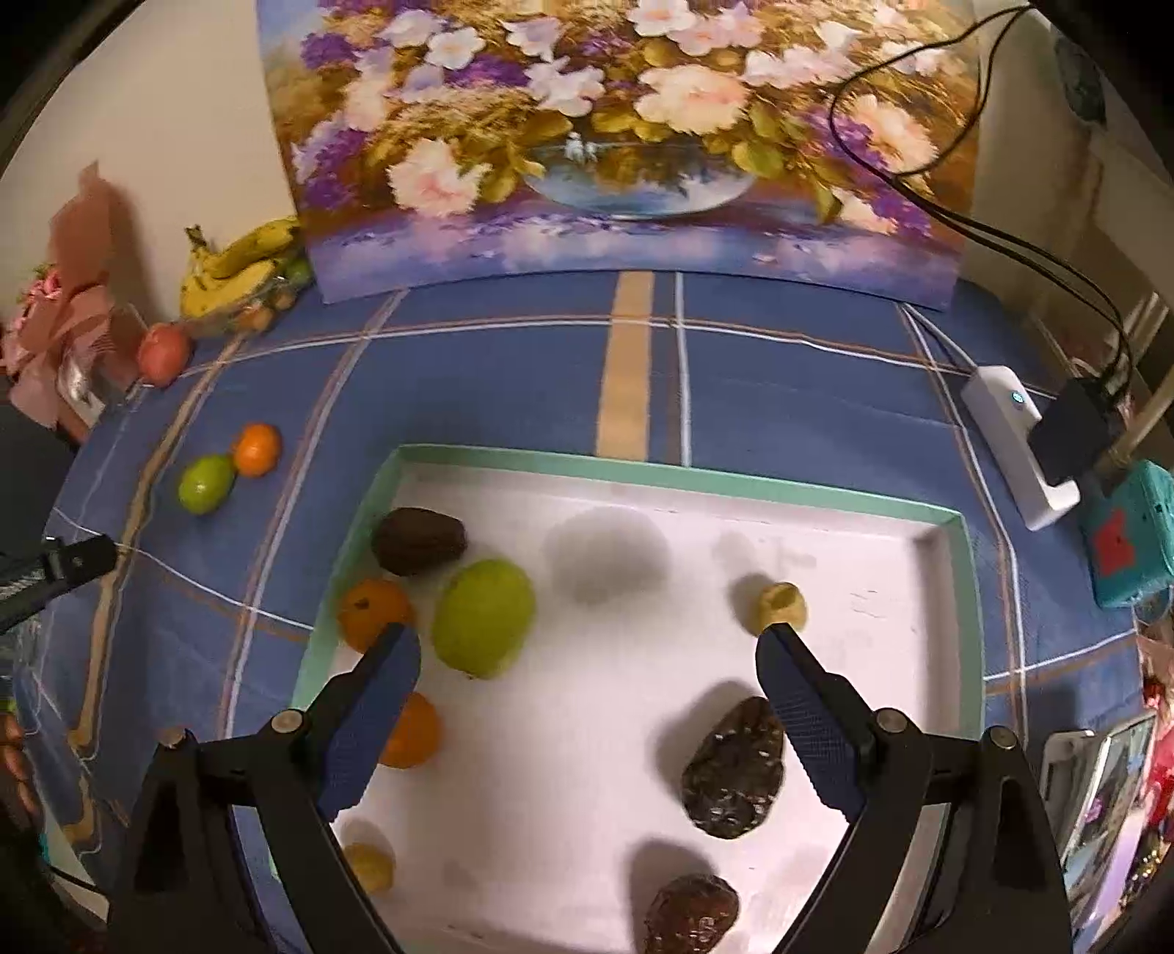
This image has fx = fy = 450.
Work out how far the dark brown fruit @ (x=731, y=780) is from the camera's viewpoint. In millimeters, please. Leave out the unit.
127
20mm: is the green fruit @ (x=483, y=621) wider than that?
Yes.
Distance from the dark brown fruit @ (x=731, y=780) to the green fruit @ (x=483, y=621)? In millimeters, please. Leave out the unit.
108
